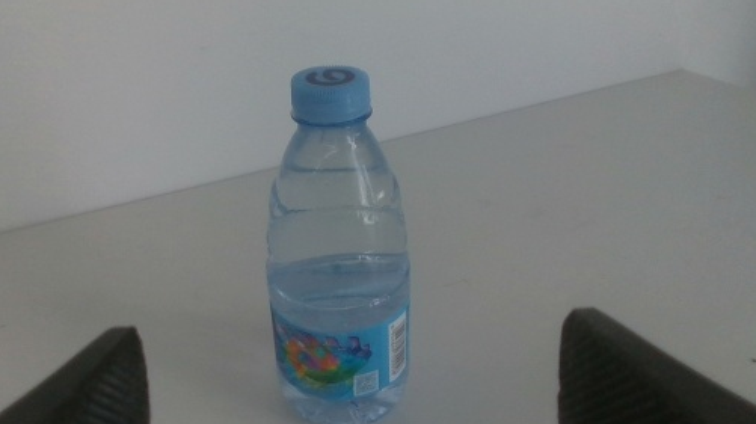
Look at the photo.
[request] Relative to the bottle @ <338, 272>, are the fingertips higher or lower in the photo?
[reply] lower
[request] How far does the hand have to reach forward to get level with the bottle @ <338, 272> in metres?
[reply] 0.163
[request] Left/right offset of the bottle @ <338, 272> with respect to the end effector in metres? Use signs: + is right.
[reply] -0.002
